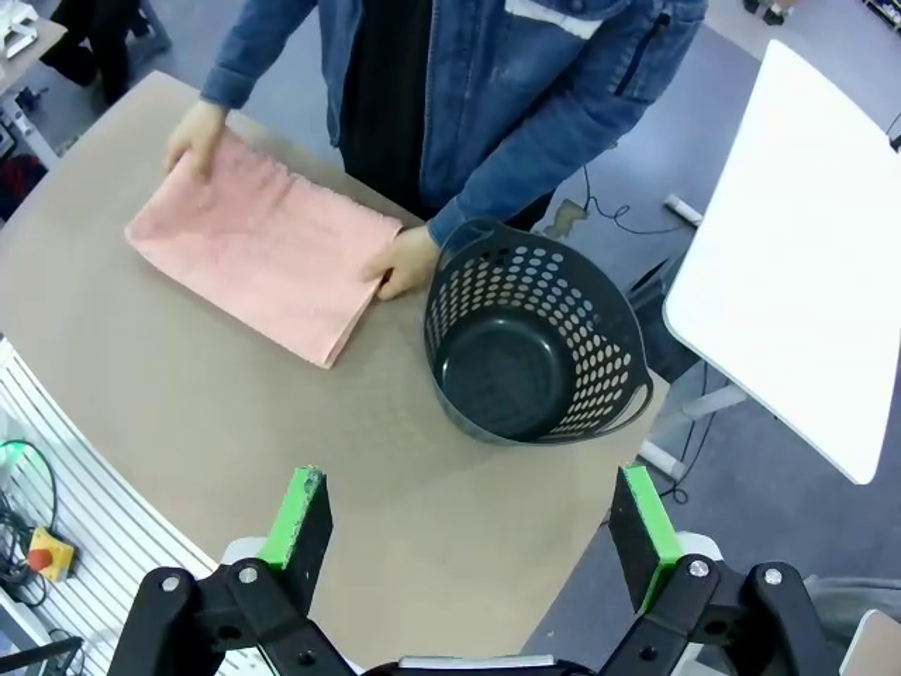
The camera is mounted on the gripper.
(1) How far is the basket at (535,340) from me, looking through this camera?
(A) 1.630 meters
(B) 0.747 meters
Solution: B
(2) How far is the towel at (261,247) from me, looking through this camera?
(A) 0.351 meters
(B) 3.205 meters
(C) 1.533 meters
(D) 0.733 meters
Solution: D
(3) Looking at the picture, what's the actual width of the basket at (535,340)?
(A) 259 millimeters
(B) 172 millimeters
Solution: A
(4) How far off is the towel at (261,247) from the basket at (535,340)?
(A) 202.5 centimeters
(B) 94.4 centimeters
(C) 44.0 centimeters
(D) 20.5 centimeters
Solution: C
